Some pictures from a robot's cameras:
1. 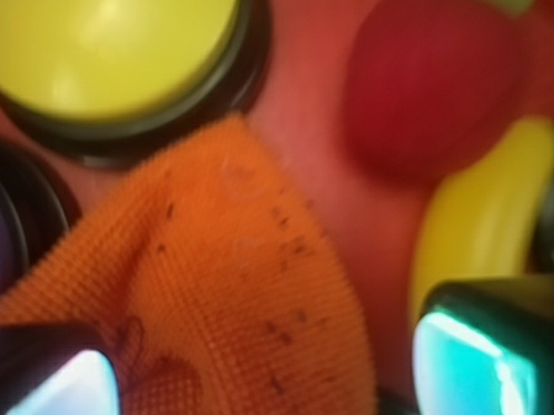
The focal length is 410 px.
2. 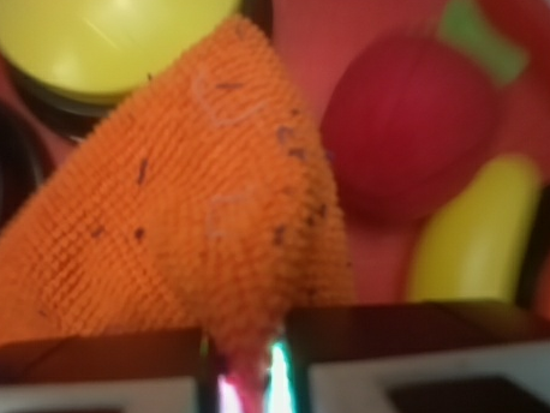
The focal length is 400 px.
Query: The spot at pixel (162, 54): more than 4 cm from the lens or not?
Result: Yes
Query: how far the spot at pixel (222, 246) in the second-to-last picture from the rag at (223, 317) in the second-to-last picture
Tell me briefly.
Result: Approximately 1.8 cm.
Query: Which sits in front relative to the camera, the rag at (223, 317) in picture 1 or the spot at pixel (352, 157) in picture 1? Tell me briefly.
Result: Pretty sure it's the rag at (223, 317) in picture 1.
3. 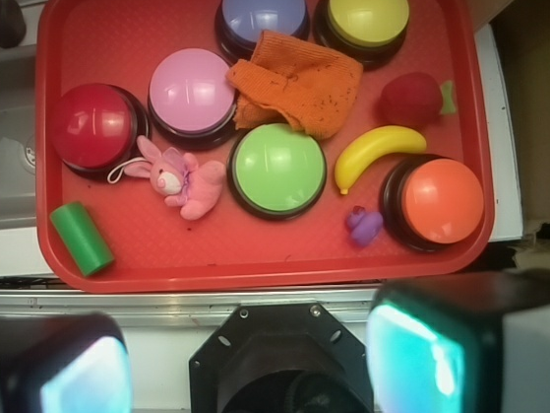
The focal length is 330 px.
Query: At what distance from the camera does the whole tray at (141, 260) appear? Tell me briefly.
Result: 27.7 cm or so.
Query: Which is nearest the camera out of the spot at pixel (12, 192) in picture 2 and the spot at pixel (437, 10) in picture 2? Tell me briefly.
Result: The spot at pixel (12, 192) in picture 2 is closest.
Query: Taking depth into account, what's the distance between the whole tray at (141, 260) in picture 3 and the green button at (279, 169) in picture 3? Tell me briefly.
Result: approx 14.5 cm
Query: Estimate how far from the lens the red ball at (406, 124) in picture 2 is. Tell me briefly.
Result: I'd estimate 9.6 cm.
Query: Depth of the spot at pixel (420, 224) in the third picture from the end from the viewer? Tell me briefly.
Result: I'd say 12.1 cm.
